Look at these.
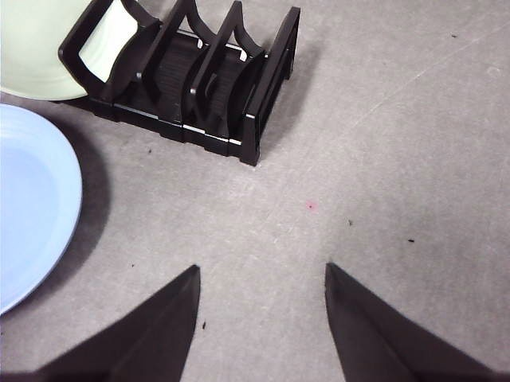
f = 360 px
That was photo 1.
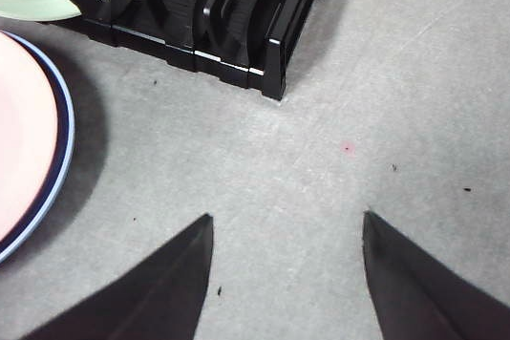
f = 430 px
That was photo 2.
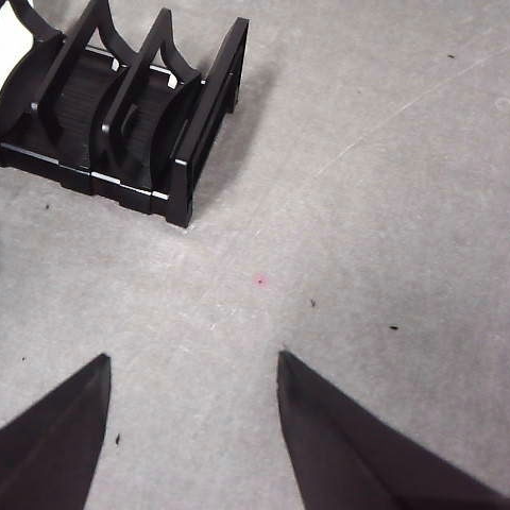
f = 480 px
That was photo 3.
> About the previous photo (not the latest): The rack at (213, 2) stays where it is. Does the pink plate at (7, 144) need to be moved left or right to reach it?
Right.
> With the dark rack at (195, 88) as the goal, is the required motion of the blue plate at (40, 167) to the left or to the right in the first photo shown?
Right.
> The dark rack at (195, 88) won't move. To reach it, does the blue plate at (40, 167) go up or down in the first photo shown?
Up.
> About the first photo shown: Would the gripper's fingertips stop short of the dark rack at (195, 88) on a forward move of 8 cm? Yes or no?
Yes.
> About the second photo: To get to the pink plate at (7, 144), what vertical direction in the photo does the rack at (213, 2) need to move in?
Down.
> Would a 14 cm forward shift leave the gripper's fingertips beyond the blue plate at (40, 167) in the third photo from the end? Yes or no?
No.
